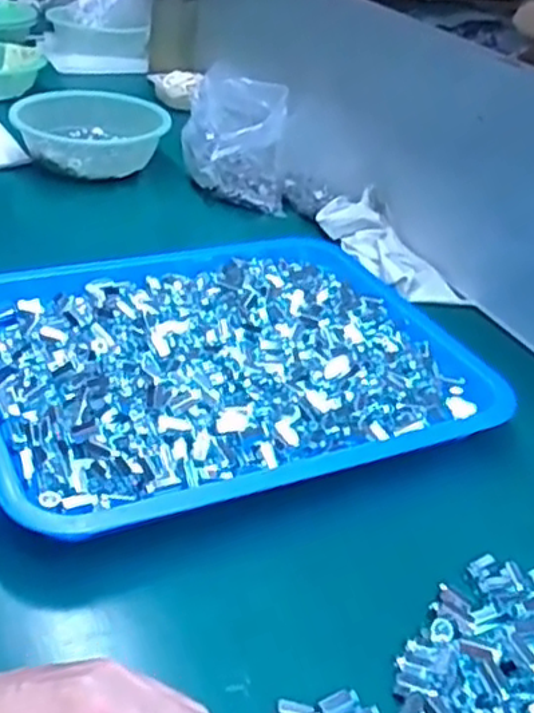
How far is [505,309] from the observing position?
0.769m

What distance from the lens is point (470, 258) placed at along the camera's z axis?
797 millimetres

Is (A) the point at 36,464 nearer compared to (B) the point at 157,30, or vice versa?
(A) the point at 36,464

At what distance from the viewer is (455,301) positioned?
2.642 feet

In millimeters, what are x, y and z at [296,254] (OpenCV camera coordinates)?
(27, -96, 762)

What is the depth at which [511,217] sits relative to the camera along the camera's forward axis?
0.757m

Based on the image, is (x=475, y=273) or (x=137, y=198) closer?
(x=475, y=273)

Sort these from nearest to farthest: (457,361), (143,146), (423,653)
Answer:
(423,653)
(457,361)
(143,146)

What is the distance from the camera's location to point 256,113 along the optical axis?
94.7 cm

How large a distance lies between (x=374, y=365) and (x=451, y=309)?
0.638ft

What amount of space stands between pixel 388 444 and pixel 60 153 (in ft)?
1.823

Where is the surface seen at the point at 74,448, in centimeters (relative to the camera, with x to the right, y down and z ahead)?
(-12.5, 5.9, 51.8)

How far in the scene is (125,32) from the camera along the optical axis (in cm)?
131.2

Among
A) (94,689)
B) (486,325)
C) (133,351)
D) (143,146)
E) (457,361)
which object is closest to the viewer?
(94,689)

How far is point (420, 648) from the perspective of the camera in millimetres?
454

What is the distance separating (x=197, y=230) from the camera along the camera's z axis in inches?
37.49

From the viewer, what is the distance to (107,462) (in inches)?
19.96

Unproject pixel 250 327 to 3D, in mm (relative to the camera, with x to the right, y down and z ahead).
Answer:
(-13, -24, 635)

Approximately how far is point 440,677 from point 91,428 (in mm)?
255

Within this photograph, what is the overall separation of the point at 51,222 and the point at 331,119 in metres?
0.368

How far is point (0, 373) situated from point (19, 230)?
1.256 ft

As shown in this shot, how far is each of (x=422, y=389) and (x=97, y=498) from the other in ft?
0.874

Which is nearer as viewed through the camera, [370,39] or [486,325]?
[486,325]
